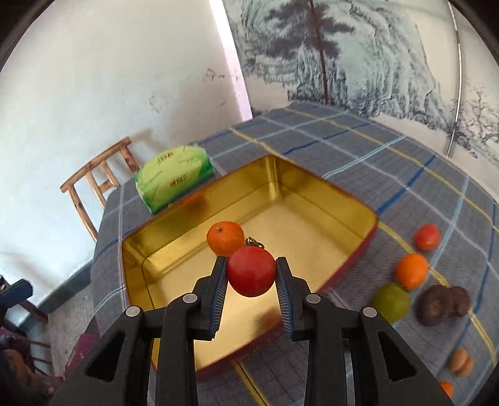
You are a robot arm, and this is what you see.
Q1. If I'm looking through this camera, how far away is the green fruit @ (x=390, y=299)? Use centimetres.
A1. 11.4 cm

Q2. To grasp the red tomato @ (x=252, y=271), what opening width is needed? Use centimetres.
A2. 2.9 cm

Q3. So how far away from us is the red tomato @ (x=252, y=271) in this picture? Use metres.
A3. 0.104 m

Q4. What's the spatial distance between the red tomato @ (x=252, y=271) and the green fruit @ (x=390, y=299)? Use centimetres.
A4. 12.1 cm

